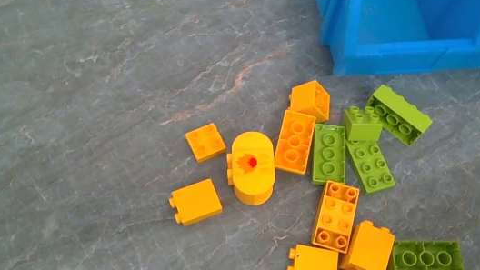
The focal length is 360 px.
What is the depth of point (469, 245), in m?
0.345
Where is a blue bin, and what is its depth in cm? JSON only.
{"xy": [395, 18], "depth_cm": 44.1}
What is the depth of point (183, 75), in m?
0.395
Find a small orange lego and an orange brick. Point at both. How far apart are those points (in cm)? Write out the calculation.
Small orange lego: pixel (205, 141), depth ≈ 35.7 cm
Orange brick: pixel (367, 257), depth ≈ 30.4 cm
Gap across the image ≈ 17.9 cm
Depth gap = 35.7 - 30.4 = 5.3 cm
Distance = sqrt(gap across the image^2 + depth gap^2) = sqrt(17.9^2 + 5.3^2) = 18.7 cm
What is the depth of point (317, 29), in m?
0.430
